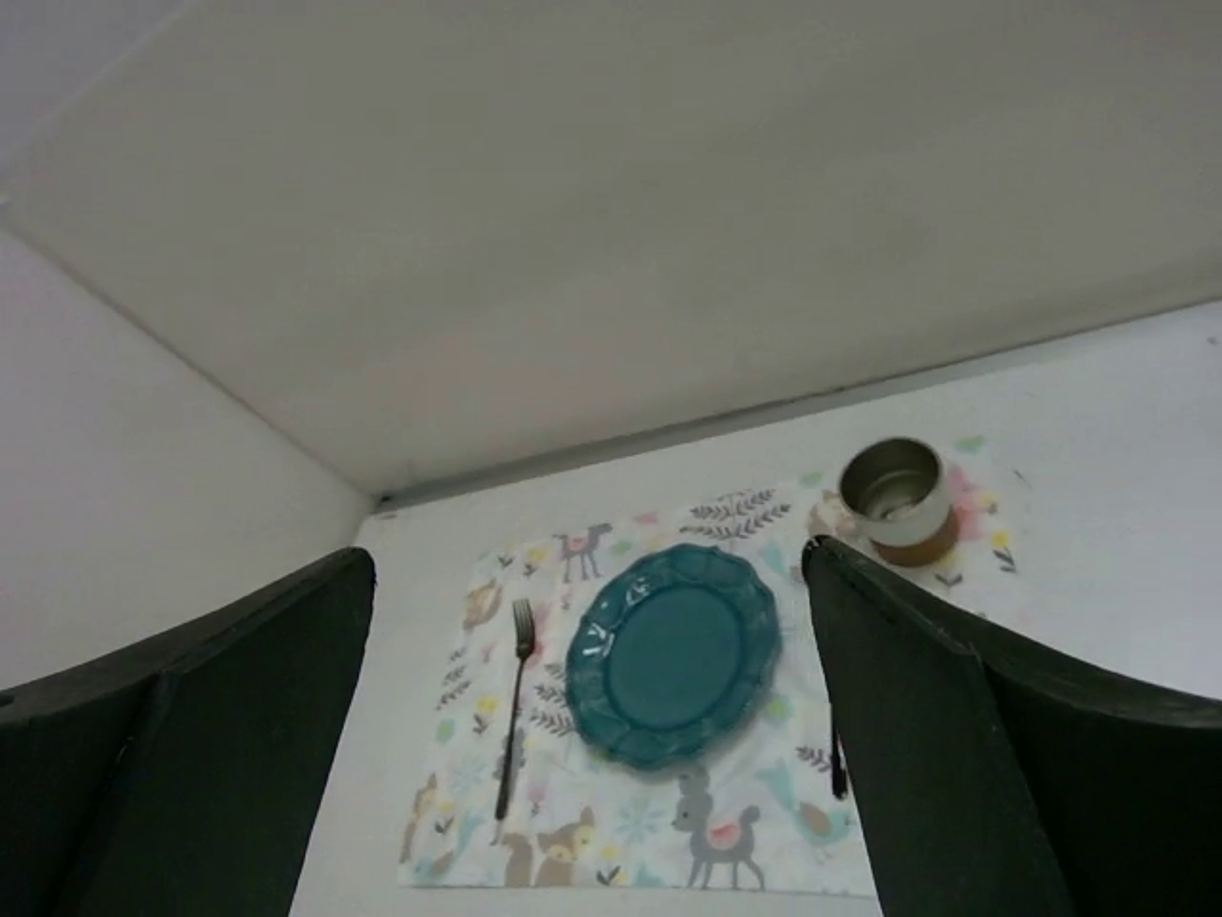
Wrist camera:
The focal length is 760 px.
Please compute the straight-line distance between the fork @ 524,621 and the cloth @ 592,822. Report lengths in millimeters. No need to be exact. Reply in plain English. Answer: Straight-line distance, the fork @ 524,621 to the cloth @ 592,822: 227 millimetres.
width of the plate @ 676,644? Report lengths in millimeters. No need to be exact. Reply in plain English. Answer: The estimated width of the plate @ 676,644 is 203 millimetres.
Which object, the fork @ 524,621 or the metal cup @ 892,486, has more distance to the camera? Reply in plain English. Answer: Comparing how far the fork @ 524,621 and the metal cup @ 892,486 are from the camera, the farther is the fork.
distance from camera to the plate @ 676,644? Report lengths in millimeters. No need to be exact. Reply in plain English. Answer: From the lens, the plate @ 676,644 is about 660 millimetres away.
